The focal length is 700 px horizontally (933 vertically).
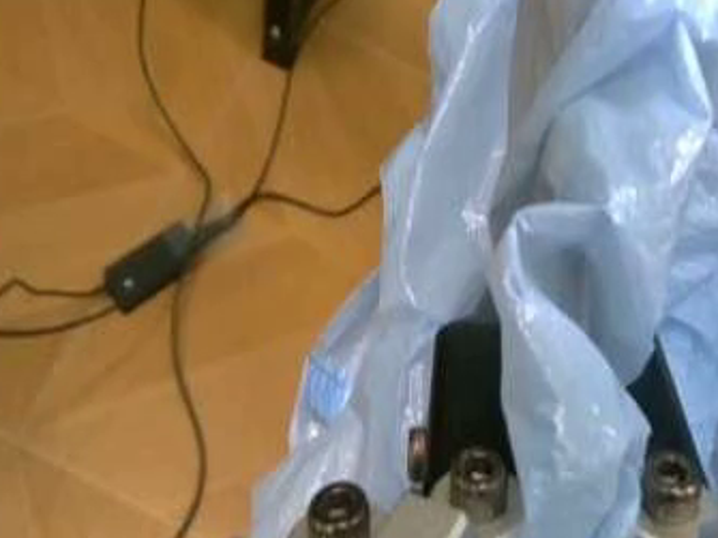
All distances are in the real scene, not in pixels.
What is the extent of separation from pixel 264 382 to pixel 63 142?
1.445 feet

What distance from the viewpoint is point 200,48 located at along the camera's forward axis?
130.2 centimetres

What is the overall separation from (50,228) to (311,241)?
1.218 ft

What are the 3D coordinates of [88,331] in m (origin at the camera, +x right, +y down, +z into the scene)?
(-0.362, 0.066, 1.025)

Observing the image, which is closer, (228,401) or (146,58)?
(228,401)

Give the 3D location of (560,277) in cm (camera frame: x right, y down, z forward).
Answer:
(3.1, 0.1, 10.4)

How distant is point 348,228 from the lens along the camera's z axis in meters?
1.17

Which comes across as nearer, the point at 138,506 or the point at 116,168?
the point at 138,506

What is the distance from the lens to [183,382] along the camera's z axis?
3.303 ft

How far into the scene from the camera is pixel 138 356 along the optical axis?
3.331ft

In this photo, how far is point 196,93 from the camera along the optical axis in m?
1.25

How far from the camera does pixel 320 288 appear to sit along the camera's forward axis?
1.11 m

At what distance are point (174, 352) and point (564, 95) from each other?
971 mm

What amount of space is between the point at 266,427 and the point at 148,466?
0.15 m

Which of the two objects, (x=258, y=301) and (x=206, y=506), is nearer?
(x=206, y=506)

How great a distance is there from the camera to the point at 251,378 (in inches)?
40.24

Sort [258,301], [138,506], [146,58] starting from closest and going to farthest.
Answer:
[138,506] < [258,301] < [146,58]

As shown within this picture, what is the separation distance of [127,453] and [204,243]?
271 millimetres

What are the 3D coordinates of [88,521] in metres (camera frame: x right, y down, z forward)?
(-0.324, 0.234, 0.907)

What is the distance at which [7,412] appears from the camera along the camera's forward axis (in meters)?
0.96

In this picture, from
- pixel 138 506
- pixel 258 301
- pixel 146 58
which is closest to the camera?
pixel 138 506

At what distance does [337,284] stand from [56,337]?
15.23 inches

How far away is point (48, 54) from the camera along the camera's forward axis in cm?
124.4
